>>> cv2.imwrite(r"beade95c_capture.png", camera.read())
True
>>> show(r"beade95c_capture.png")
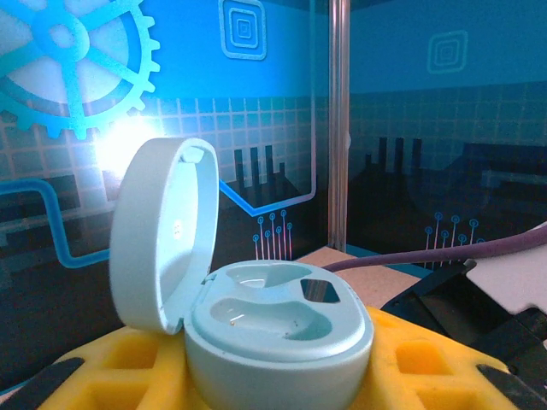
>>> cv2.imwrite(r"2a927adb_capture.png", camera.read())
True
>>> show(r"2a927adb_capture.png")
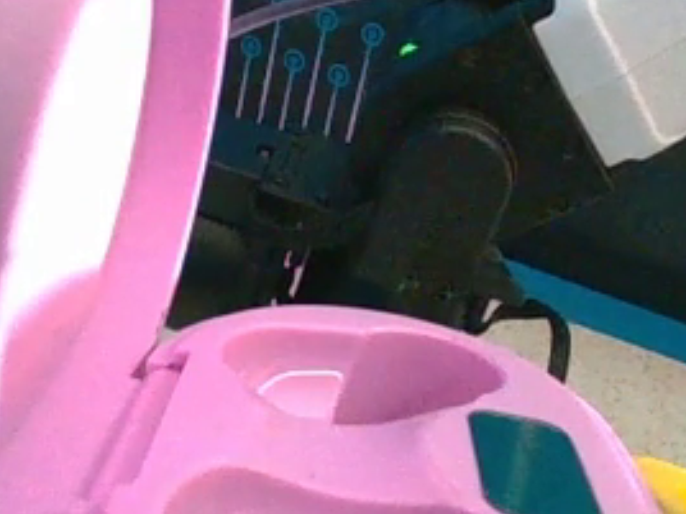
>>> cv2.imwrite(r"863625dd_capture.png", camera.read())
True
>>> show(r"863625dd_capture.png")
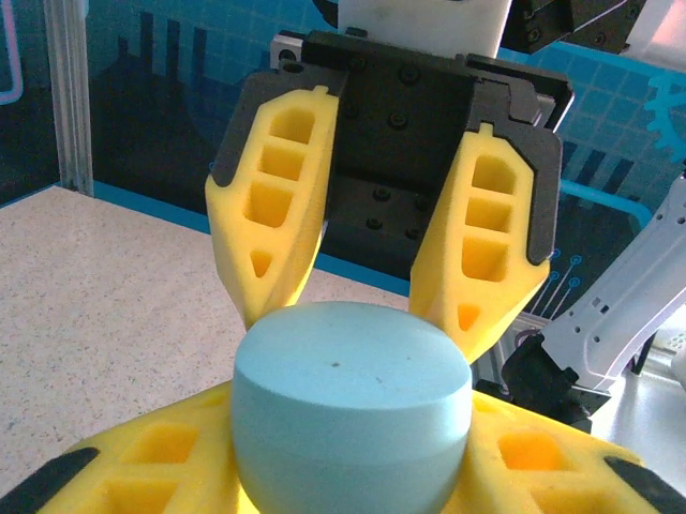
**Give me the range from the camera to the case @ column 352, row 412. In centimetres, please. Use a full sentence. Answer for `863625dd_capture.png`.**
The range from the camera to the case @ column 352, row 412 is 5.6 centimetres.

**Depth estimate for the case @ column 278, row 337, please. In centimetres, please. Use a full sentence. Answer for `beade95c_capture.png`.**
The estimated depth of the case @ column 278, row 337 from the camera is 5.7 centimetres.

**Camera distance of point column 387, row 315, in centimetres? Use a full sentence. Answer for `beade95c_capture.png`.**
Point column 387, row 315 lies at roughly 7.7 centimetres from the camera.

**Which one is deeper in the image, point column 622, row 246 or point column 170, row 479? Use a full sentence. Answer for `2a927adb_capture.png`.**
Out of point column 170, row 479 and point column 622, row 246, the one further from the camera is point column 622, row 246.

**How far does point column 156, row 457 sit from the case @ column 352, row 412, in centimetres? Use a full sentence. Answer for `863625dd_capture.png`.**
distance from the case @ column 352, row 412 to point column 156, row 457 is roughly 3.5 centimetres

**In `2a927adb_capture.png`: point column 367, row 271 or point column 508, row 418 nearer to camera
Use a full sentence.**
Of point column 367, row 271 and point column 508, row 418, the lower depth value goes to point column 508, row 418.

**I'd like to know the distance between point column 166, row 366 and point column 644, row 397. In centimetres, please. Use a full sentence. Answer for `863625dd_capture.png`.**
A straight line from point column 166, row 366 to point column 644, row 397 would be 67.5 centimetres long.

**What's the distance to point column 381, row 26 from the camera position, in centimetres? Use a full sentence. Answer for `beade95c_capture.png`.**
Looking through the camera, point column 381, row 26 is about 74.8 centimetres away.

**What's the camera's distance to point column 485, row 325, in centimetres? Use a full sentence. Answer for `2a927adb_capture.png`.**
The depth of point column 485, row 325 is 32.8 centimetres.

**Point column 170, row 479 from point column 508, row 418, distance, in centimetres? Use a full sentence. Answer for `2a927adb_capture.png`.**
The straight-line distance between point column 170, row 479 and point column 508, row 418 is 2.7 centimetres.

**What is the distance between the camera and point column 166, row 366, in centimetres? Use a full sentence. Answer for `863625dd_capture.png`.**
In camera coordinates, point column 166, row 366 has a depth of 45.6 centimetres.

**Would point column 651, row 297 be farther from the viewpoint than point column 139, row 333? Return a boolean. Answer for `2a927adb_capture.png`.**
True

